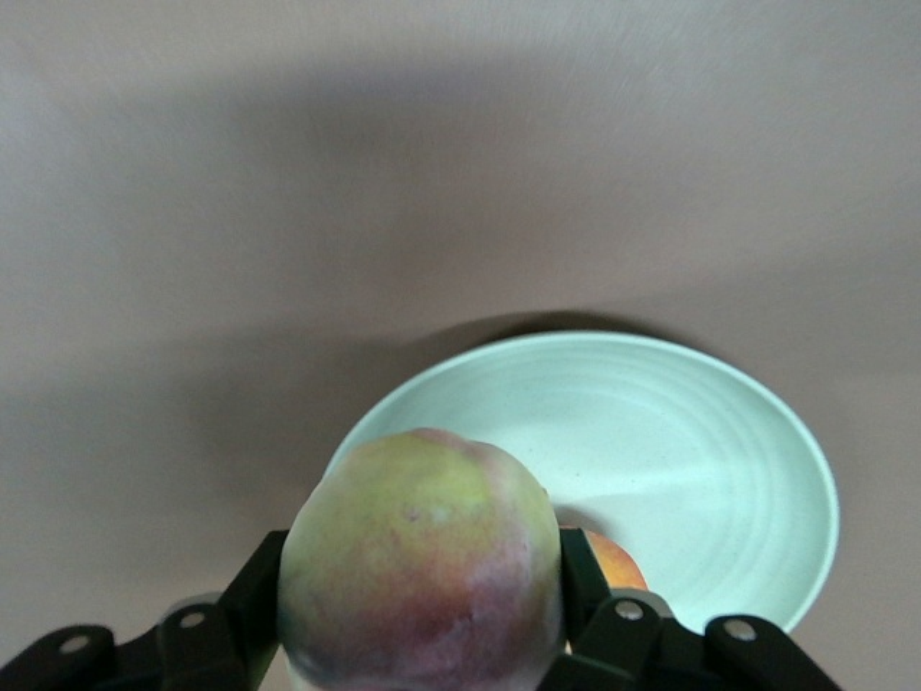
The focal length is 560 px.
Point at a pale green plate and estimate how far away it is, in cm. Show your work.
Location: (656, 446)
Opposite edges: (429, 368), (834, 553)
Span in pixels = √((834 - 429)² + (553 - 368)²) = 445 px
Actual span ≈ 18.2 cm
Depth = focal length × actual span / span in pixels = 560 × 18.2 / 445 = 22.9 cm
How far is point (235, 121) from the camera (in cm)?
19.0
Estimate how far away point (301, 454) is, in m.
0.251
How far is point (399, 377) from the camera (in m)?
0.231
